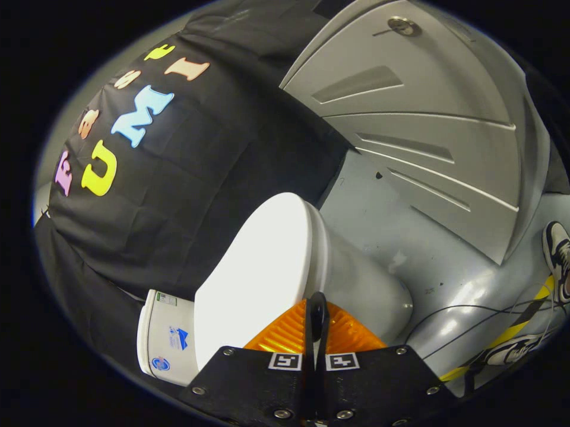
Out of the spot at pixel x=389, y=254 and the spot at pixel x=461, y=257, which one is the farther away?
The spot at pixel x=389, y=254

The spot at pixel x=253, y=126 and the spot at pixel x=317, y=133: which of them is farther from the lens?
The spot at pixel x=317, y=133

Can you see the grey floor?
Yes

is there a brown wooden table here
No

